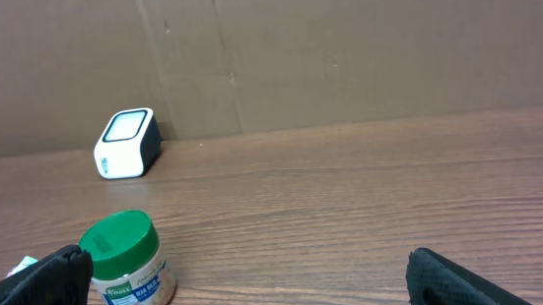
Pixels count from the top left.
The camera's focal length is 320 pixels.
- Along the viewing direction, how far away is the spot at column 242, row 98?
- 628 millimetres.
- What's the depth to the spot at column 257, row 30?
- 563 millimetres.
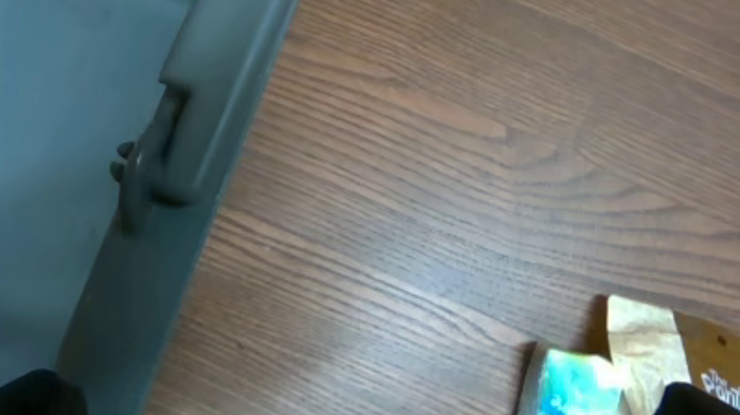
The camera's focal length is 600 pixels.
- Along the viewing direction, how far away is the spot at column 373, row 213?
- 387 millimetres.
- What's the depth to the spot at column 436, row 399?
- 378 millimetres.
